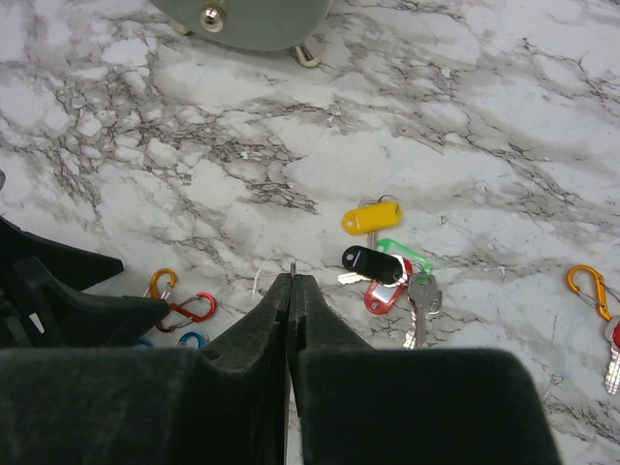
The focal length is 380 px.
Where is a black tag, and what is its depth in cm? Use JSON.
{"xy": [371, 263], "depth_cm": 29.5}
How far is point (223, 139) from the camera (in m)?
0.36
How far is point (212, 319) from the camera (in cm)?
30.3
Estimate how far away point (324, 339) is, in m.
0.08
